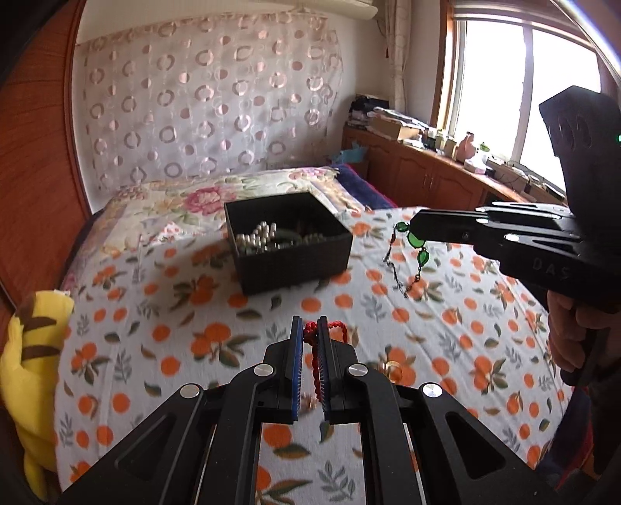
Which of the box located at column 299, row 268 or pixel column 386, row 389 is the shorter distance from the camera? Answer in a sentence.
From the camera's viewpoint, the closer of the box located at column 299, row 268 and pixel column 386, row 389 is pixel column 386, row 389.

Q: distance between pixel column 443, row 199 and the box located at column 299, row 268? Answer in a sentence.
The distance separating pixel column 443, row 199 and the box located at column 299, row 268 is roughly 1419 mm.

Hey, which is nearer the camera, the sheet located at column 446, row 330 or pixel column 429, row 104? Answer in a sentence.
From the camera's viewpoint, the closer of the sheet located at column 446, row 330 and pixel column 429, row 104 is the sheet located at column 446, row 330.

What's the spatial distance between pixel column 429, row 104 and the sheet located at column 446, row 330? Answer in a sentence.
Taking depth into account, pixel column 429, row 104 and the sheet located at column 446, row 330 are 2105 mm apart.

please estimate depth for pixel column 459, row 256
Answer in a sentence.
From where the picture was taken, pixel column 459, row 256 is about 349 mm away.

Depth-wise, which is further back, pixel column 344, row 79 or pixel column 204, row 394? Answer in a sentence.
Between pixel column 344, row 79 and pixel column 204, row 394, the more distant from the lens is pixel column 344, row 79.

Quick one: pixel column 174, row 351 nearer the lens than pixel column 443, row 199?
yes

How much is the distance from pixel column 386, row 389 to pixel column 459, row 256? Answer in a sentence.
The segment joining pixel column 386, row 389 and pixel column 459, row 256 has a length of 366 mm.

